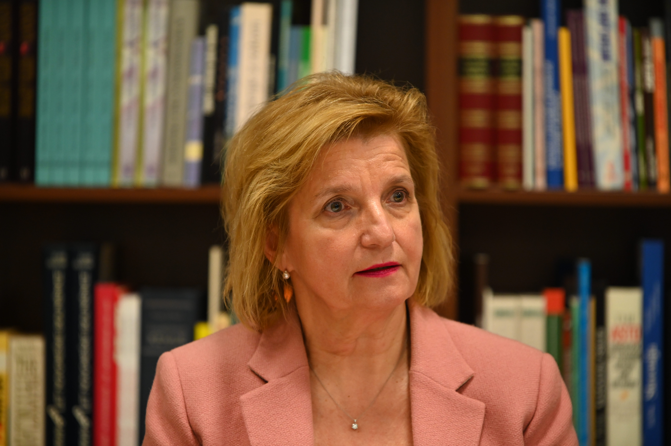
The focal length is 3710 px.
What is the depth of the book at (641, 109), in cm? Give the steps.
Edges: (636, 27), (643, 189)
Actual span ≈ 22.2 cm
Span in pixels = √((643 - 636)² + (189 - 27)²) = 162 px
Depth = focal length × actual span / span in pixels = 3710 × 22.2 / 162 = 508.4 cm
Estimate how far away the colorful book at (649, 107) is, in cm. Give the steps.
Edges: (646, 28), (651, 187)
Actual span ≈ 21.9 cm
Span in pixels = √((651 - 646)² + (187 - 28)²) = 159 px
Depth = focal length × actual span / span in pixels = 3710 × 21.9 / 159 = 511.0 cm
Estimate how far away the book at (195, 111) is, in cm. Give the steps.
Edges: (196, 37), (192, 187)
Actual span ≈ 20.9 cm
Span in pixels = √((196 - 192)² + (187 - 37)²) = 150 px
Depth = focal length × actual span / span in pixels = 3710 × 20.9 / 150 = 516.9 cm
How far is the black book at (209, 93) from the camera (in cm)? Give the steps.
Edges: (211, 24), (206, 182)
Actual span ≈ 21.7 cm
Span in pixels = √((211 - 206)² + (182 - 24)²) = 158 px
Depth = focal length × actual span / span in pixels = 3710 × 21.7 / 158 = 509.5 cm
